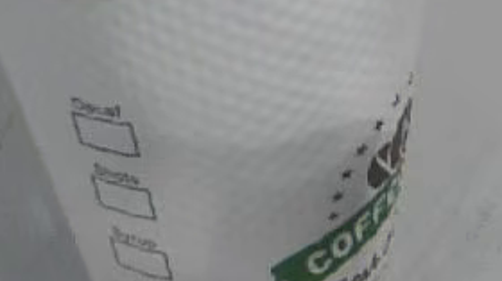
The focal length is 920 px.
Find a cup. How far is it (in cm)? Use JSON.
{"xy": [207, 153], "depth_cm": 14.4}
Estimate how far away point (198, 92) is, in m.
0.14
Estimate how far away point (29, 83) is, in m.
0.15
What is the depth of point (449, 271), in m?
0.24
